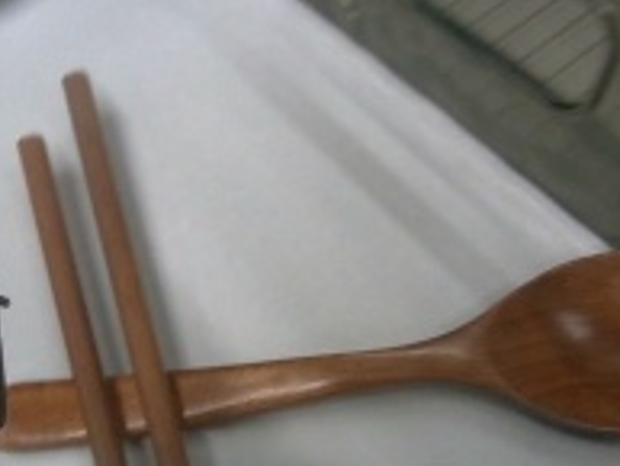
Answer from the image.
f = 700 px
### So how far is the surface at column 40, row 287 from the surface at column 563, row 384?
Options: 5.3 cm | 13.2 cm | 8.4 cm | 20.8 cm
13.2 cm

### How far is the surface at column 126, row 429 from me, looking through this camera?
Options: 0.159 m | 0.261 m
0.159 m

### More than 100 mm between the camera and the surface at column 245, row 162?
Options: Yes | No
Yes

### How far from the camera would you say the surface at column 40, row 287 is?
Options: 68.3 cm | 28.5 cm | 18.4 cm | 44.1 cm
18.4 cm

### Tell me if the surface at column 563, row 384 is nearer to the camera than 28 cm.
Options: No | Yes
Yes

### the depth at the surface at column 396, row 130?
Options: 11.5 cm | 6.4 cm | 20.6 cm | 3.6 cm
20.6 cm

